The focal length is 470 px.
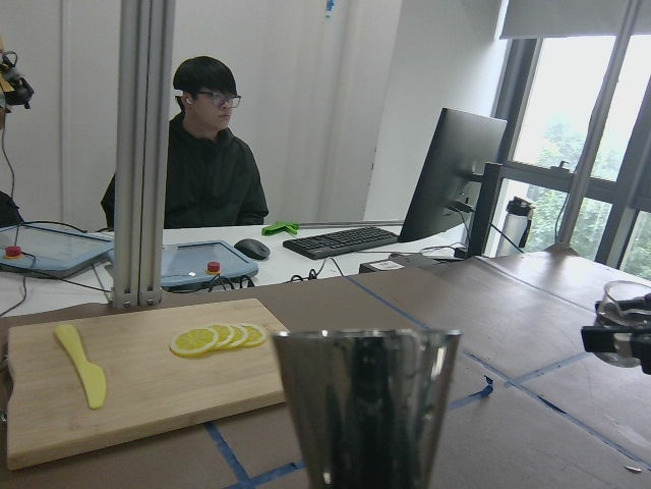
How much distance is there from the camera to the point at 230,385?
1.754 feet

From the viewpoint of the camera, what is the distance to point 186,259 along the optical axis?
1.175 metres

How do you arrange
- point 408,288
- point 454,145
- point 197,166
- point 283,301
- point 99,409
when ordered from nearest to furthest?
1. point 99,409
2. point 283,301
3. point 408,288
4. point 454,145
5. point 197,166

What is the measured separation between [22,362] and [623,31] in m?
1.601

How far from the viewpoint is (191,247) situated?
1275 mm

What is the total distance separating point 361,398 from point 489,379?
51.5 centimetres

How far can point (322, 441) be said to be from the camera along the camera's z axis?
215 mm

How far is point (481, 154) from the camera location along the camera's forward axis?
45.31 inches

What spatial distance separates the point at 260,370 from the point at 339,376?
387mm

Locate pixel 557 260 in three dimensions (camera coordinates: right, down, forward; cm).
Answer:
(65.7, 3.7, 134.0)

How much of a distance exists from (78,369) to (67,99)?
1.950 metres

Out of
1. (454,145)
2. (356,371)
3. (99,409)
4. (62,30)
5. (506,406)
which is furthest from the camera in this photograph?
(62,30)

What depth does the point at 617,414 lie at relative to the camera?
2.021ft

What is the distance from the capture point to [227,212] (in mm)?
1736

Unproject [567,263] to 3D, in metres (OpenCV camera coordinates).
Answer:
(0.677, 0.046, 1.328)

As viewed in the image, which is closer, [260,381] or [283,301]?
[260,381]

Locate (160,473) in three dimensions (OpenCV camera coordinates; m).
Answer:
(-0.148, 0.202, 0.422)

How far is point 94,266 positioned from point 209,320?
538 millimetres

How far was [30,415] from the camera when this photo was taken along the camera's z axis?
1.473 feet

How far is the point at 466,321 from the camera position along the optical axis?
0.844 meters

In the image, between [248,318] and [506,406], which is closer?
[506,406]

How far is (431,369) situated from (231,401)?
35.1cm

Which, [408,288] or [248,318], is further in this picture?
[408,288]
